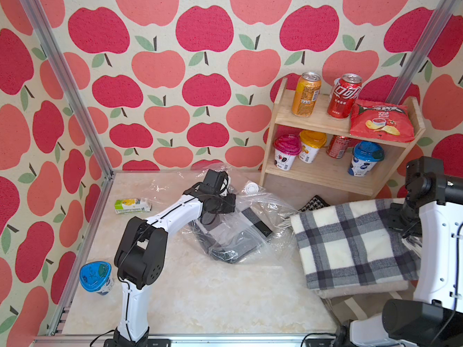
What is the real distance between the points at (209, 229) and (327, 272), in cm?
43.4
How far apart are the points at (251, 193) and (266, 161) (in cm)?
15.3
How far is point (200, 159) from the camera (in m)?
1.220
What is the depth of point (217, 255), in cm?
89.8
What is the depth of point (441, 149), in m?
0.779
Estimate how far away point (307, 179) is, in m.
0.926
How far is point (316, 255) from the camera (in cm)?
84.0
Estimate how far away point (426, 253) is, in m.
0.453
